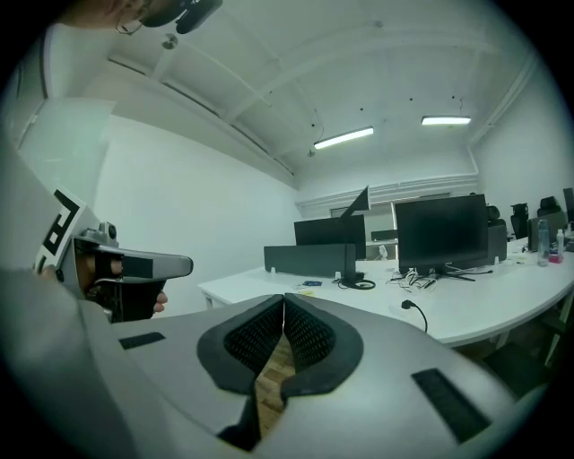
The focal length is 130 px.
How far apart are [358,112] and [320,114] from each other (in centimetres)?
81.3

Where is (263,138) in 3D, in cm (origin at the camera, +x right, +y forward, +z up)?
(-55.1, 314.4, 228.8)

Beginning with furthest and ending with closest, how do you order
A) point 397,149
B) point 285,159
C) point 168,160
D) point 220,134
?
point 285,159, point 397,149, point 220,134, point 168,160

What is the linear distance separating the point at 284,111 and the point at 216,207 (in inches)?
94.17

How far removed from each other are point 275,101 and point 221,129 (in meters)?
1.201

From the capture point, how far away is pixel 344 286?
2.506ft

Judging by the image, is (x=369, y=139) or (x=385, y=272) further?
(x=369, y=139)

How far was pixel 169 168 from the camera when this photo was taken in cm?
130.7

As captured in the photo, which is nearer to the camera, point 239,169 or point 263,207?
point 239,169

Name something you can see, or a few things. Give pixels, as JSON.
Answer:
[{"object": "plug", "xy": [406, 305]}]

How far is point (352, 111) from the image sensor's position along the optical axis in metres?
2.152

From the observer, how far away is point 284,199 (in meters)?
3.604

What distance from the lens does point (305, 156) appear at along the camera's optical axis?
3.834 m

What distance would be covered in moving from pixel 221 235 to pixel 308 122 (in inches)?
117.12

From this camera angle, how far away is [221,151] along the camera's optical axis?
6.901 feet

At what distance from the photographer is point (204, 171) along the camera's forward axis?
1.727 m

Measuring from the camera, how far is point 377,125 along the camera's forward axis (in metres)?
2.334

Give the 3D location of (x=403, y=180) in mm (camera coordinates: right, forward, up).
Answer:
(2848, 2548, 1099)
